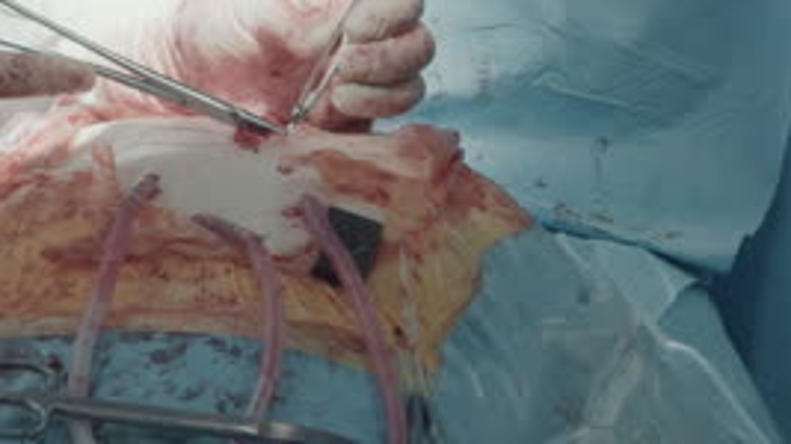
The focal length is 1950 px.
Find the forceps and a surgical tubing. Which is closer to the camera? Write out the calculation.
Forceps: at (117, 60), depth: about 92.6 cm
Surgical tubing: at (268, 309), depth: about 79.1 cm
Depths: 79.1 < 92.6
Closer to the camera: surgical tubing
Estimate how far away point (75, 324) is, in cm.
80.0
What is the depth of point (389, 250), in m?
0.846
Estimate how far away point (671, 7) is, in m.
1.133
